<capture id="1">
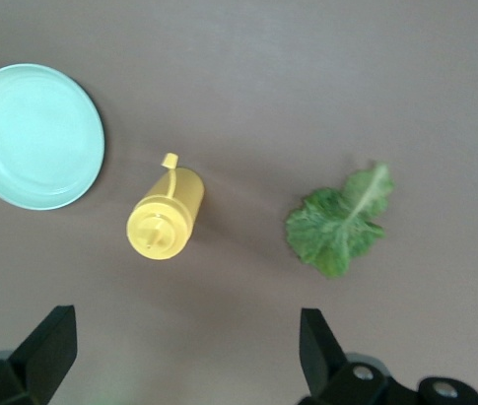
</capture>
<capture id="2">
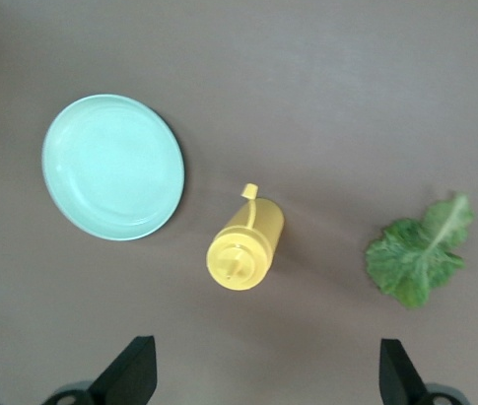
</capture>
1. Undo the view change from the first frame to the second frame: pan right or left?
right
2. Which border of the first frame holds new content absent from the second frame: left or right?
right
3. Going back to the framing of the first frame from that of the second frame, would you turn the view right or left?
right
